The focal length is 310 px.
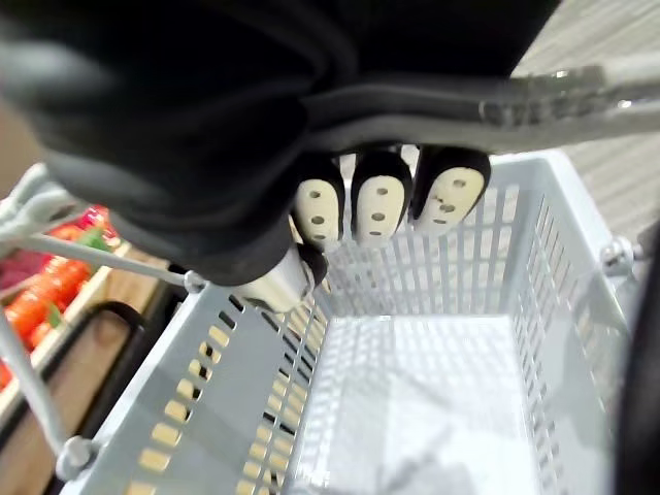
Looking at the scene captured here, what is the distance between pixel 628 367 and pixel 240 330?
0.768ft

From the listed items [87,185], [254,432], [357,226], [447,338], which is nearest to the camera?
[87,185]

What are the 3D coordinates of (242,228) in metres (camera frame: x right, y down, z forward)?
(-0.017, -0.007, 0.066)

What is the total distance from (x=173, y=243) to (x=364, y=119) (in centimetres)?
4.8

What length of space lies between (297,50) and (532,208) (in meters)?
0.245

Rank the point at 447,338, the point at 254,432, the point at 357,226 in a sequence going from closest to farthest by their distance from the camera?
the point at 357,226 < the point at 254,432 < the point at 447,338

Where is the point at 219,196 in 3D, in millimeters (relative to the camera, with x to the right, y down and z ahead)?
(-19, -12, 57)

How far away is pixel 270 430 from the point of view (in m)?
0.287

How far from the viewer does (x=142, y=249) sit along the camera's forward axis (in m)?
0.068

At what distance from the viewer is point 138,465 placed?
0.168 metres

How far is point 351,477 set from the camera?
297mm

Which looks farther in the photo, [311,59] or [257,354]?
[257,354]

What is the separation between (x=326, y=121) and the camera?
0.222 ft

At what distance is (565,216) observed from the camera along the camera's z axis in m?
0.178

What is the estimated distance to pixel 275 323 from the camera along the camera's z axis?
12.22 inches

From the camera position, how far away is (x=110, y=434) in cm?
15.8

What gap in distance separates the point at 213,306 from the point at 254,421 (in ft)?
0.361

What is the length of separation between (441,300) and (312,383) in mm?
177

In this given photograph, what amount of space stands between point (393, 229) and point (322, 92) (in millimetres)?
51

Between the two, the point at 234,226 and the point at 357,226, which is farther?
the point at 357,226

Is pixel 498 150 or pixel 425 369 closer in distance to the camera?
pixel 498 150

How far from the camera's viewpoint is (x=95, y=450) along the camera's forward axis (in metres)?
0.152

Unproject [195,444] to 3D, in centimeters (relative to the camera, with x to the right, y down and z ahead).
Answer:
(-8.5, 12.4, 20.8)
